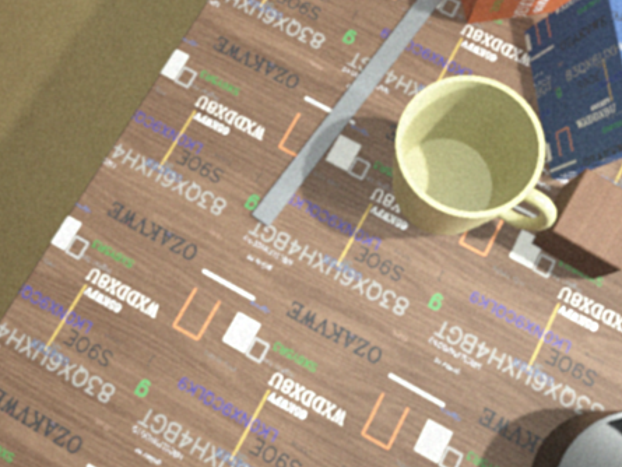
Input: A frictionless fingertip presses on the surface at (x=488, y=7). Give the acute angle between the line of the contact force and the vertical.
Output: 90 degrees
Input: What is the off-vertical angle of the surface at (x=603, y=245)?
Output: 90 degrees
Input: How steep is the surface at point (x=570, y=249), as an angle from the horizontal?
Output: 89 degrees
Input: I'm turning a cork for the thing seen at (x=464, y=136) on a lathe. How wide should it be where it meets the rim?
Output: 0.090 m
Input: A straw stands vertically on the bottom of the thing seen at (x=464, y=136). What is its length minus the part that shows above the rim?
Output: 0.100 m
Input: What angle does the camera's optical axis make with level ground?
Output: 79 degrees
